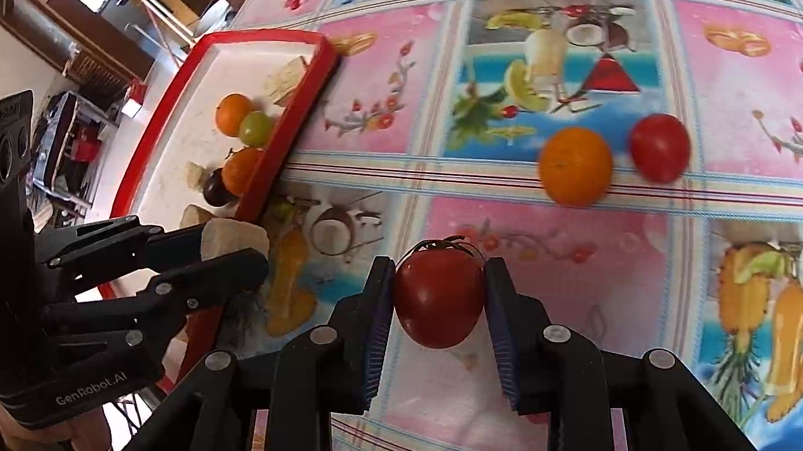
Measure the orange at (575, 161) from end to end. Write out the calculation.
True span ≈ 3.5 cm
Edge pixels: (575, 126), (575, 206)
Span in the image = 206 − 126 = 80 px
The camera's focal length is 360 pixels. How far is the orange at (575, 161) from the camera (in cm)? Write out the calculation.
Depth = focal length × true span / span in the image = 360 × 3.5 / 80 = 15.8 cm
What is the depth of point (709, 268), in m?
0.128
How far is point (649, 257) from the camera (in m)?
0.142
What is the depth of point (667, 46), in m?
0.176
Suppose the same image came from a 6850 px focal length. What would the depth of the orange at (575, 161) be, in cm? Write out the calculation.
Depth = focal length × true span / span in the image = 6850 × 3.5 / 80 = 299.7 cm
